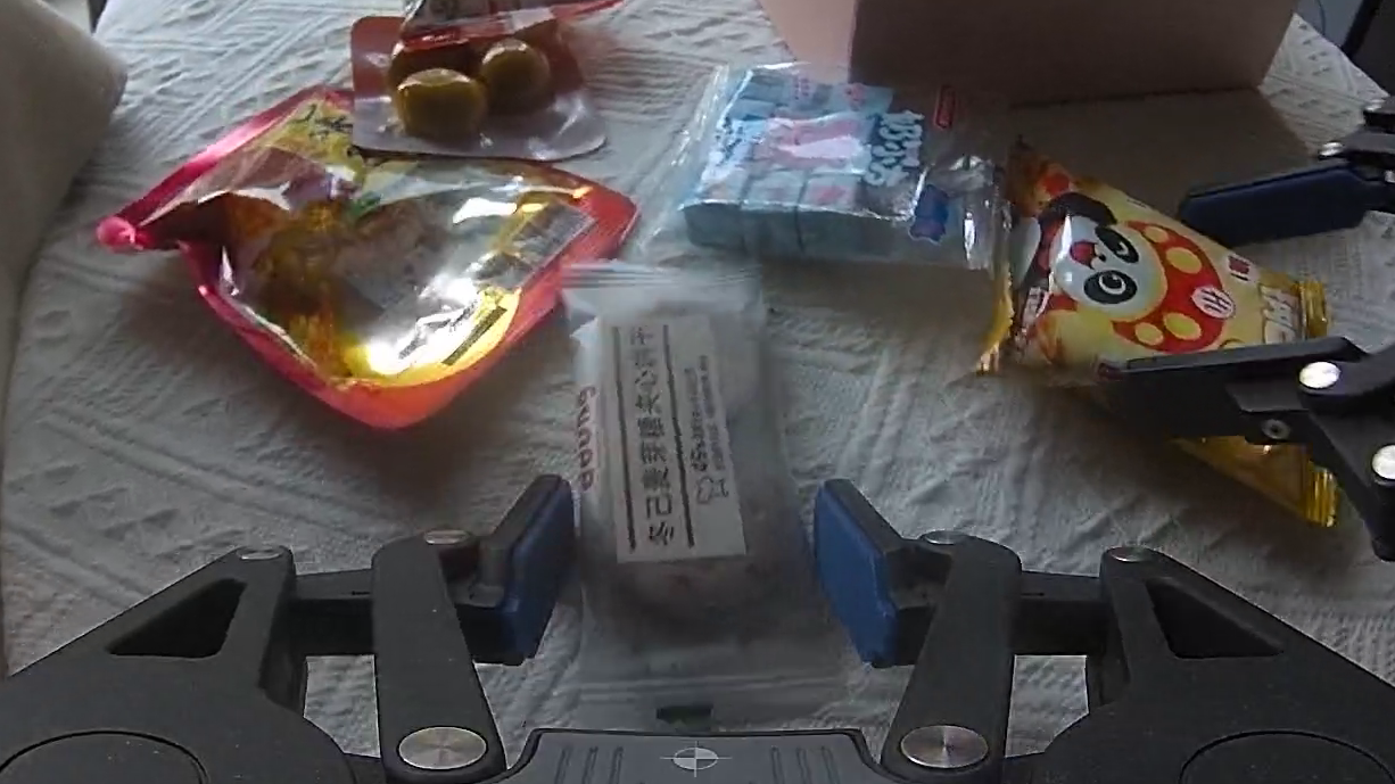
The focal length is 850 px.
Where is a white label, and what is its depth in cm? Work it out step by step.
Location: (674, 490)
Endpoints: (608, 448), (727, 432)
Apparent size = sqrt((727 - 608)^2 + (448 - 432)^2) = 120 px
Physical size ≈ 2.2 cm
Distance from the camera = focal length * physical size / apparent size = 850 * 2.2 / 120 = 15.6 cm
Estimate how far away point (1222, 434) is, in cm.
14.8
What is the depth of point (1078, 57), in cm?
25.5
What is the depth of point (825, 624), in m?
0.141
